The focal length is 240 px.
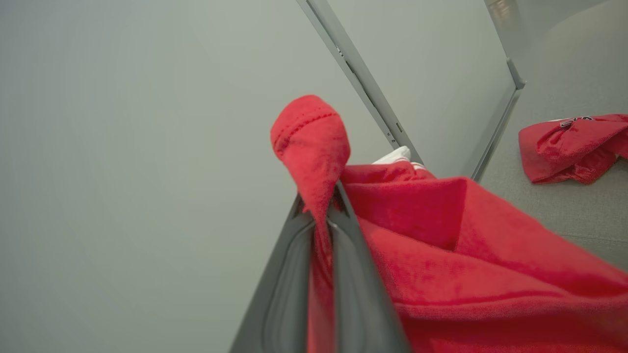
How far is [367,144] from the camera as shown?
65.7cm

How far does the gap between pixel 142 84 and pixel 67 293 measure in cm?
34.0

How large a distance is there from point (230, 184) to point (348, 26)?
498mm

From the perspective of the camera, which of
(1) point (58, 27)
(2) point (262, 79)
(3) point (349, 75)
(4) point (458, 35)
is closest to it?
(1) point (58, 27)

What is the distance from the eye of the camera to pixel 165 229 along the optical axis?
399 millimetres

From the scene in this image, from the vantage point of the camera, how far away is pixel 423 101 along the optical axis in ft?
2.577

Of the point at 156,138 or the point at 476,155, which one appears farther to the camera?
the point at 476,155

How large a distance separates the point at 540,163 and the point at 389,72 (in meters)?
0.437

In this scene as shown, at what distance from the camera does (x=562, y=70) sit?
0.649 metres

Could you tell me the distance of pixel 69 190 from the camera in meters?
0.330

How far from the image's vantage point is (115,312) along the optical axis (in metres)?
0.358

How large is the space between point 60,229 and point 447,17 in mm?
1205

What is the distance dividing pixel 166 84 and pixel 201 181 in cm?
17.7

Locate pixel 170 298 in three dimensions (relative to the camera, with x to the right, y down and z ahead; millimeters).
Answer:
(-250, 227, 402)

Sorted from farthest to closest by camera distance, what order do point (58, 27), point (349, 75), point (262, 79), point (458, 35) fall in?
point (458, 35)
point (349, 75)
point (262, 79)
point (58, 27)

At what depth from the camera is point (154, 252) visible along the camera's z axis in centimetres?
38.9

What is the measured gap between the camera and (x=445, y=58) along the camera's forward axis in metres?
0.856

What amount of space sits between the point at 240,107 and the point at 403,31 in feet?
1.941

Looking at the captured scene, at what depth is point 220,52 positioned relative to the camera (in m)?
0.448

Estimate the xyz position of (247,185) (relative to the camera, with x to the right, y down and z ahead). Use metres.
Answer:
(-0.134, 0.035, 0.477)

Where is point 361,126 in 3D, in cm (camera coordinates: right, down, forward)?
(12.8, -11.4, 64.7)

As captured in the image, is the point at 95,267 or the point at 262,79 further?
the point at 262,79
